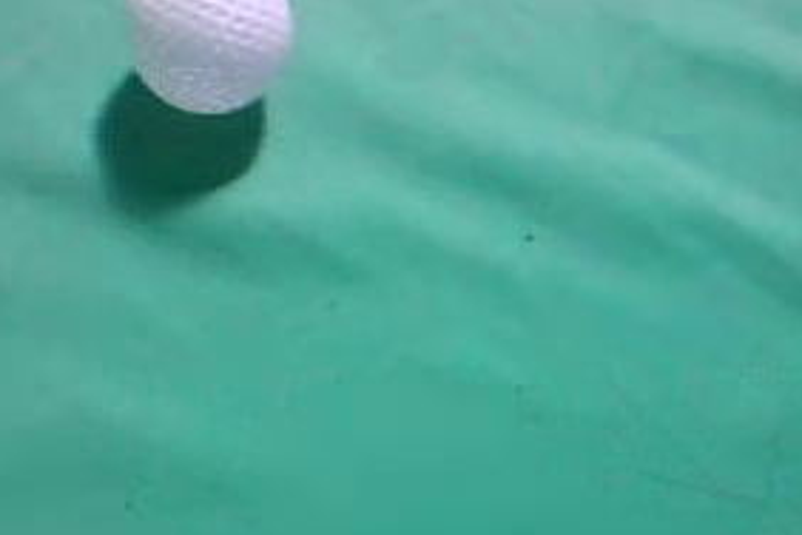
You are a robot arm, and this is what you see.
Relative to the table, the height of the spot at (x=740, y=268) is 0 mm.
